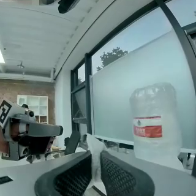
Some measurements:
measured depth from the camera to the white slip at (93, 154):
0.09 metres
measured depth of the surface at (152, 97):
0.40 metres
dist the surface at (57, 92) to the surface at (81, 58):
1.40 metres
